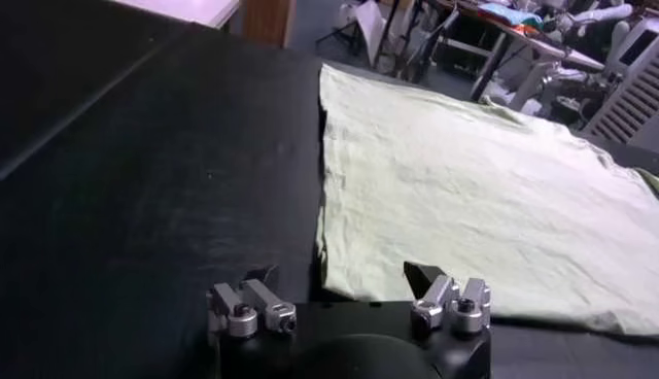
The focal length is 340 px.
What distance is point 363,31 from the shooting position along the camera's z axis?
291.9cm

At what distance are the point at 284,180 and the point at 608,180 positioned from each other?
1.714 ft

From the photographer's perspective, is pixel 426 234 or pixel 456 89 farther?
pixel 456 89

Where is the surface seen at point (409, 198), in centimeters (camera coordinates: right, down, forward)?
(8.1, 0.8, 34.7)

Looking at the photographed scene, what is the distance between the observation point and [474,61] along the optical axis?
12.284 feet

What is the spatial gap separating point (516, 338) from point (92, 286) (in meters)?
0.29

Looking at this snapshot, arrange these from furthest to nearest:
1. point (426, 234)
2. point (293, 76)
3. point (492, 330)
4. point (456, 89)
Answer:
1. point (456, 89)
2. point (293, 76)
3. point (426, 234)
4. point (492, 330)

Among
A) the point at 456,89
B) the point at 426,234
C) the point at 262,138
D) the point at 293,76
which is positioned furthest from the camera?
the point at 456,89

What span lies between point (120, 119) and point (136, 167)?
0.07 m

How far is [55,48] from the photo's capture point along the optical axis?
0.38 metres

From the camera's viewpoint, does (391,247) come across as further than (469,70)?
No

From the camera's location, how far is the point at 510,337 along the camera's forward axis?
251mm

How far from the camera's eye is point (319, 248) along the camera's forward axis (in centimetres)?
26.0

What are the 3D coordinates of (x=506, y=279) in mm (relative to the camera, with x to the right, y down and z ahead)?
(153, 77, 293)

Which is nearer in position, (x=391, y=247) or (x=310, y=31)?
(x=391, y=247)

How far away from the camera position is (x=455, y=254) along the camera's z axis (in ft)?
0.98

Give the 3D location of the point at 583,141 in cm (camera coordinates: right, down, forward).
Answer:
(46.7, -9.0, 61.7)

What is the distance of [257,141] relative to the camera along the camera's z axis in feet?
1.15

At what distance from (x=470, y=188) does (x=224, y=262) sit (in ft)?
0.96

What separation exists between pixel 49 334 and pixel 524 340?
0.998 ft

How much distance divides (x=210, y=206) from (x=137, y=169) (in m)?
0.07

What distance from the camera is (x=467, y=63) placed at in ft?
12.38

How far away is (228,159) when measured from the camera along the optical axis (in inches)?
12.39
